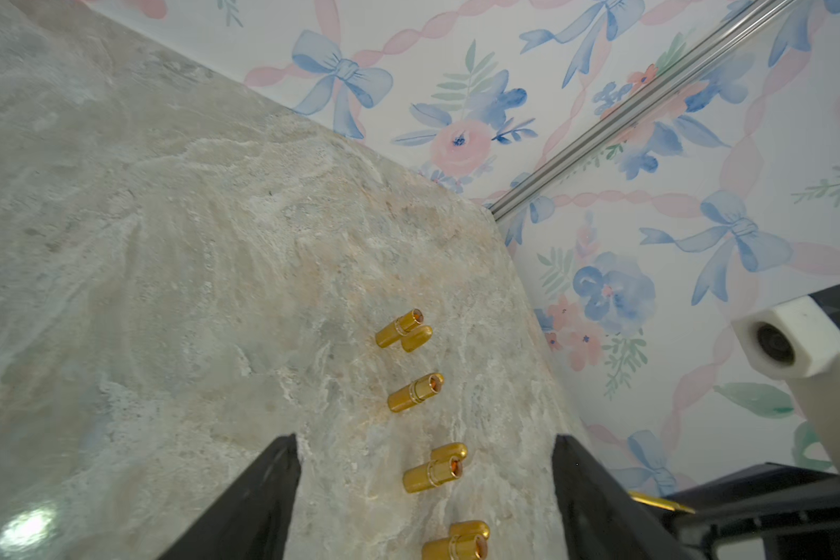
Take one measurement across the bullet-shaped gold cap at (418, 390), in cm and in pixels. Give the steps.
Actual size ≈ 6.4 cm
Edges: (389, 407), (443, 377)
Size in pixels = √((443 − 389)² + (407 − 377)²) = 62 px
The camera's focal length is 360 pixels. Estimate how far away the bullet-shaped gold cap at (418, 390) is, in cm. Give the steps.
Distance = focal length × actual size ÷ size in pixels = 360 × 6.4 ÷ 62 = 37.2 cm
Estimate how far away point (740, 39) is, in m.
0.61
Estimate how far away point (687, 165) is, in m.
0.65
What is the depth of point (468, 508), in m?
0.37
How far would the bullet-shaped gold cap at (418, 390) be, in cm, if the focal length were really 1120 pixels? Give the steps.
Distance = focal length × actual size ÷ size in pixels = 1120 × 6.4 ÷ 62 = 115.6 cm
